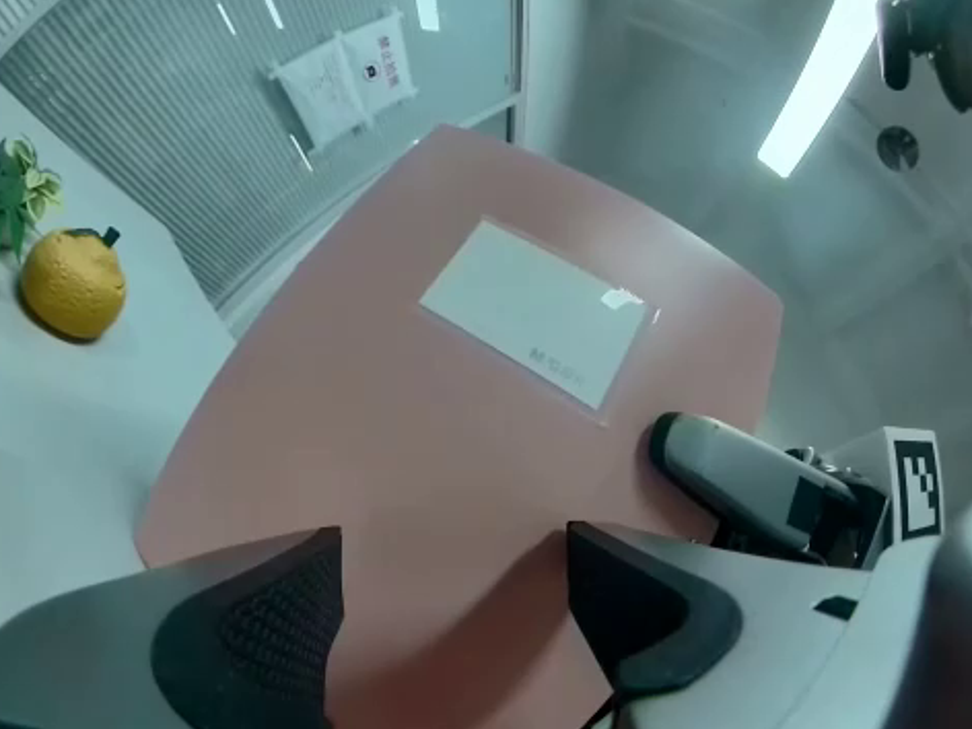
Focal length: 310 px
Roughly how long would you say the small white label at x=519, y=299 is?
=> I'd put the small white label at x=519, y=299 at 8.4 cm.
